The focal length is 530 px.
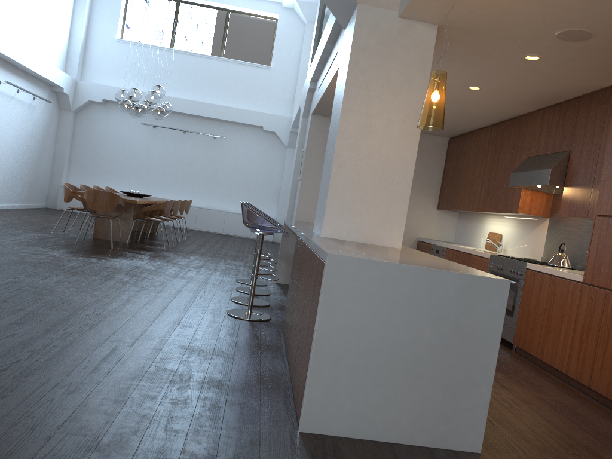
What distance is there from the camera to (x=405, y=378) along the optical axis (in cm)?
253

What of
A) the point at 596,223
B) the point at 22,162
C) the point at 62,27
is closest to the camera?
the point at 596,223

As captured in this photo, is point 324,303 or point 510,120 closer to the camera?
point 324,303

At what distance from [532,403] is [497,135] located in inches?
158

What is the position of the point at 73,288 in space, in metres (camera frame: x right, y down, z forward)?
(-2.10, 0.54, 4.77)

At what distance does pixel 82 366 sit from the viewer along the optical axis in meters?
2.91

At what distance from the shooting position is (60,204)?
44.5 ft

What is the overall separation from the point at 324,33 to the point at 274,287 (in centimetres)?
324

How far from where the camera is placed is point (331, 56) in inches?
247

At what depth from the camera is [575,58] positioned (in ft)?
13.3

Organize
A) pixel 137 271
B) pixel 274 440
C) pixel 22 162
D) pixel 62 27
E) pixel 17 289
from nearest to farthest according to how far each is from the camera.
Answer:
pixel 274 440 → pixel 17 289 → pixel 137 271 → pixel 22 162 → pixel 62 27

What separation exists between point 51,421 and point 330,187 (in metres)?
2.31

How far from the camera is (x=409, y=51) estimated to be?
12.5ft

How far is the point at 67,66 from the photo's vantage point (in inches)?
533

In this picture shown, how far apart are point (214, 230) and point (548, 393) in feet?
36.0

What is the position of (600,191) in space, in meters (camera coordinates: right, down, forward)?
(2.28, -0.29, 4.10)

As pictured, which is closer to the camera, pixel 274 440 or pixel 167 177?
pixel 274 440

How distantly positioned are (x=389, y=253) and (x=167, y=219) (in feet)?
22.9

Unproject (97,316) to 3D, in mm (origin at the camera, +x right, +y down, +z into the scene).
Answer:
(-1563, 653, 3978)

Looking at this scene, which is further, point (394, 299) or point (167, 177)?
point (167, 177)

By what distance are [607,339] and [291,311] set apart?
2.26m

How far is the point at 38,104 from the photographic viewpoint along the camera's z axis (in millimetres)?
12321

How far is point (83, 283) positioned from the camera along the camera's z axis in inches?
200
